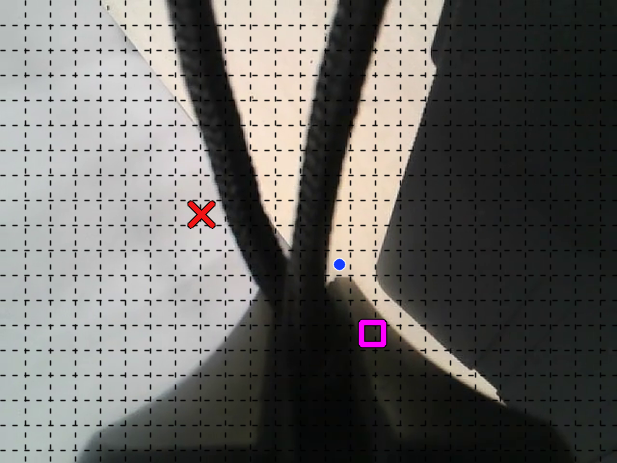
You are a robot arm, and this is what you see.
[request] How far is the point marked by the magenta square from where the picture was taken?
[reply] 9.0 cm
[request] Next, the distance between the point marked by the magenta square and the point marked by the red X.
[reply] 39.6 cm
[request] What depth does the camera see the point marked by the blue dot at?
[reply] 41.0 cm
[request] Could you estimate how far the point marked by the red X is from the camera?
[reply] 46.8 cm
